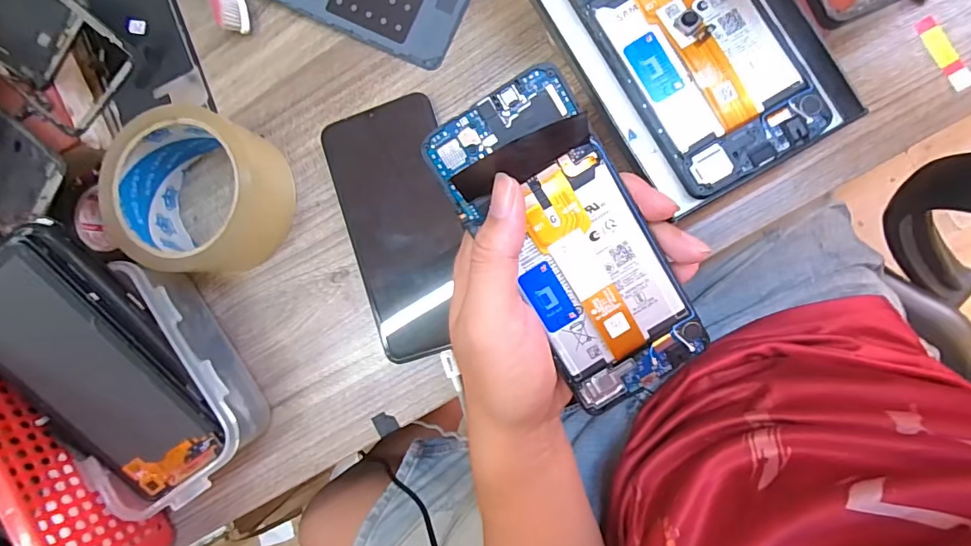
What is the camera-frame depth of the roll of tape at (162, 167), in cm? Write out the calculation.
Edges: (98, 188), (296, 188)
Physical size parallel to the image plane ≈ 12.5 cm
Apparent size = 296 − 98 = 198 px
Focal length ≈ 460 px
Depth = focal length × physical size / apparent size = 460 × 12.5 / 198 = 29.0 cm
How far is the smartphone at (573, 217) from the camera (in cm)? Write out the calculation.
Edges: (480, 99), (650, 392)
Physical size parallel to the image plane ≈ 16.0 cm
Apparent size = √((650 − 480)² + (392 − 99)²) = 339 px
Depth = focal length × physical size / apparent size = 460 × 16.0 / 339 = 21.7 cm
